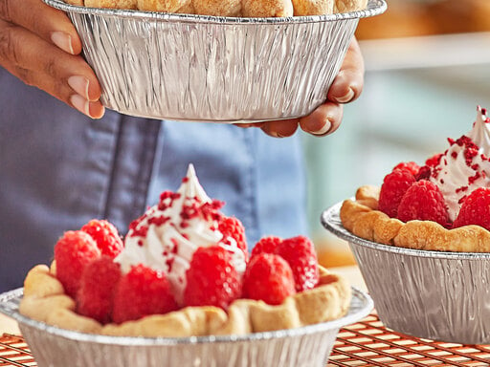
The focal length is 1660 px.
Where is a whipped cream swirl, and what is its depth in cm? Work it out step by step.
Position in the image: (177, 233)
Endpoints: (122, 269), (222, 205)
Size in the image = √((222 - 122)² + (269 - 205)²) = 119 px
Physical size ≈ 4.1 cm
Depth = focal length · physical size / size in the image = 1660 · 4.1 / 119 = 57.2 cm
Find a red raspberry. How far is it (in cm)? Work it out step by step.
Position in the image: (74, 258)
Endpoints: (65, 291), (80, 230)
Size in the image = √((80 - 65)² + (291 - 230)²) = 63 px
Physical size ≈ 2.2 cm
Depth = focal length · physical size / size in the image = 1660 · 2.2 / 63 = 58.0 cm
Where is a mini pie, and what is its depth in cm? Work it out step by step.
Position in the image: (183, 277)
Endpoints: (28, 274), (346, 283)
Size in the image = √((346 - 28)² + (283 - 274)²) = 318 px
Physical size ≈ 10.7 cm
Depth = focal length · physical size / size in the image = 1660 · 10.7 / 318 = 55.9 cm
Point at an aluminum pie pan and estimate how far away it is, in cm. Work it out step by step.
Position in the image: (211, 60)
Endpoints: (85, 57), (338, 66)
Size in the image = √((338 - 85)² + (66 - 57)²) = 253 px
Physical size ≈ 9.1 cm
Depth = focal length · physical size / size in the image = 1660 · 9.1 / 253 = 59.7 cm
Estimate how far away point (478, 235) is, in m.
0.638
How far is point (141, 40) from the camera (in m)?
0.589
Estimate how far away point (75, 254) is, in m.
0.577
